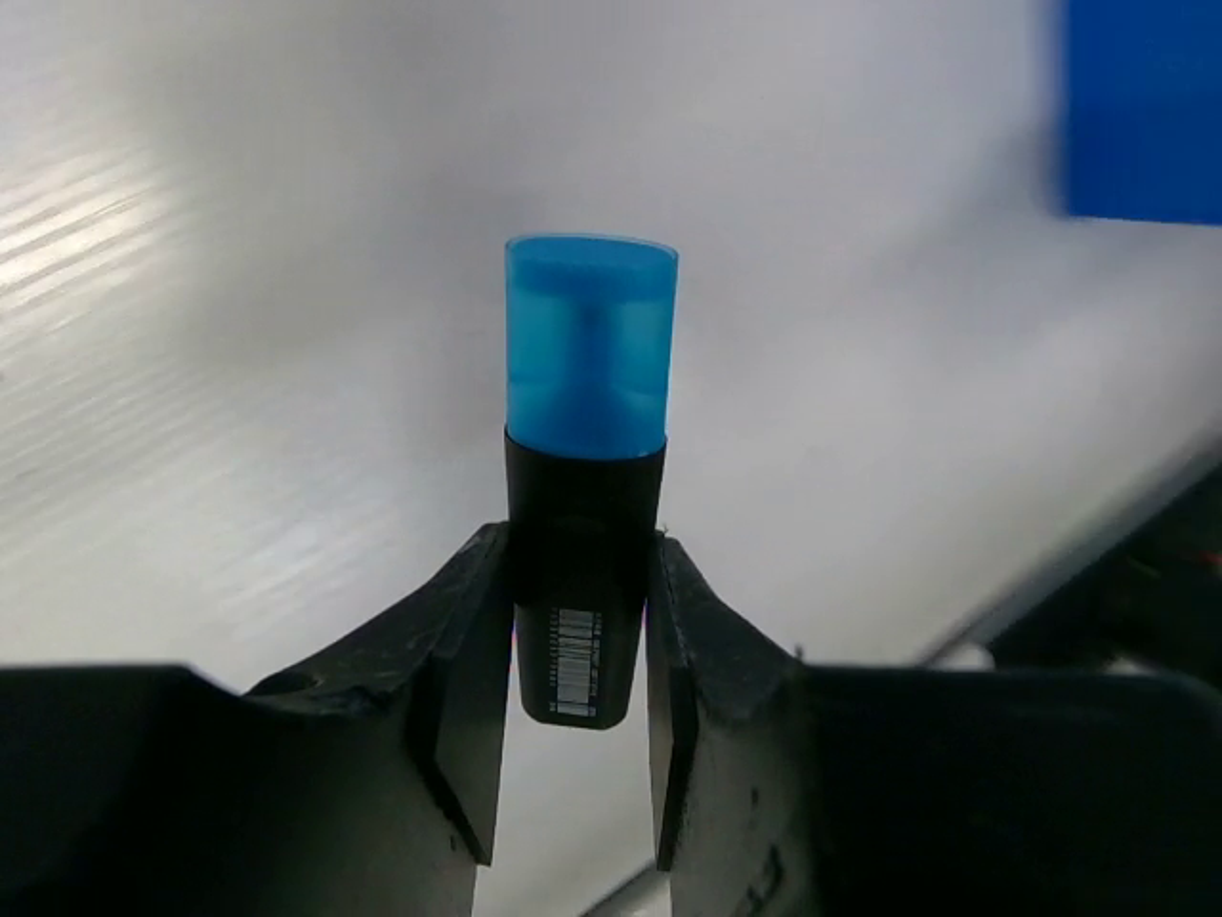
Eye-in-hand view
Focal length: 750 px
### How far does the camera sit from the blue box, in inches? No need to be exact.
10 inches.

